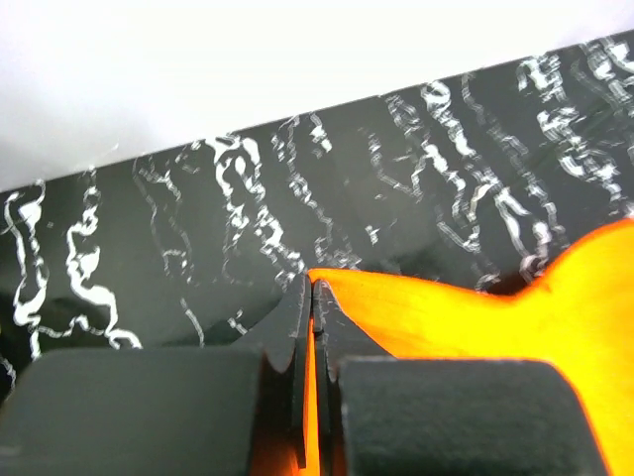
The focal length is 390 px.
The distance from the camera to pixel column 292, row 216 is 32 centimeters.
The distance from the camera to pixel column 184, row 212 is 31 centimeters.
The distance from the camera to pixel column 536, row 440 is 3 centimeters.
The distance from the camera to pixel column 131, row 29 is 22 centimeters.
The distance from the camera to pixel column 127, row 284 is 28 centimeters.
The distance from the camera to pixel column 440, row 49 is 36 centimeters.
